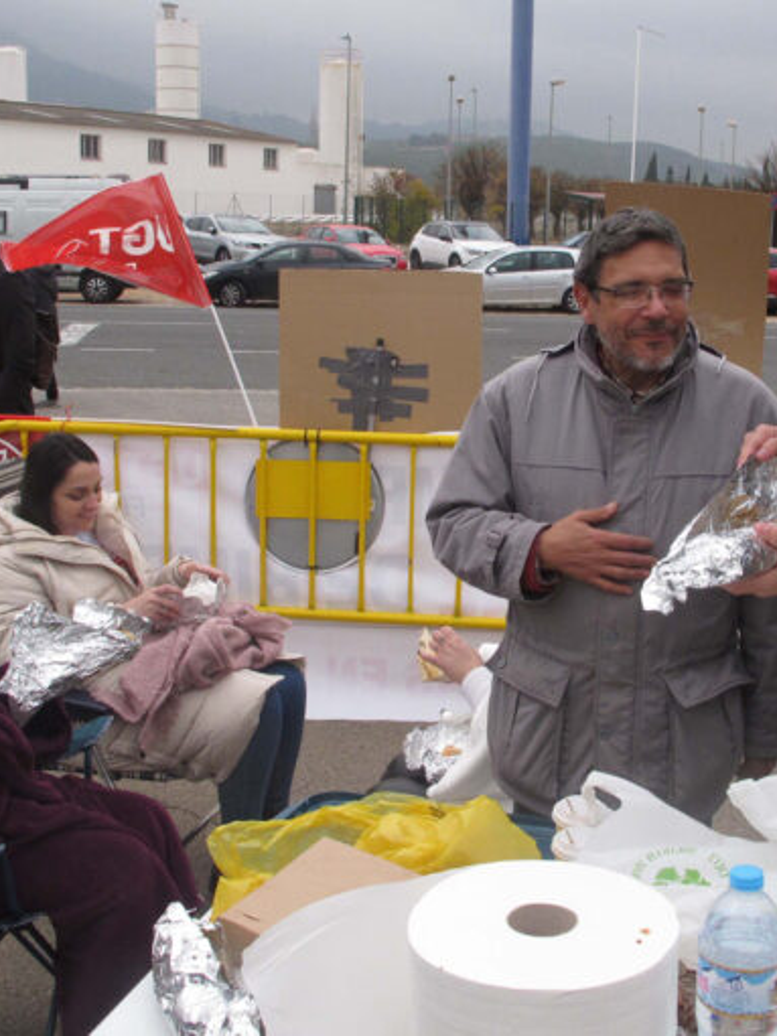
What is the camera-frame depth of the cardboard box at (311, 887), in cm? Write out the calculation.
Edges: (225, 953), (399, 866)
Physical size across the view: about 27.6 cm
Size in pixels = sqrt((399 - 225)^2 + (953 - 866)^2) = 195 px
Focal length: about 1220 px
Distance from the camera = focal length * physical size / size in pixels = 1220 * 27.6 / 195 = 172.7 cm
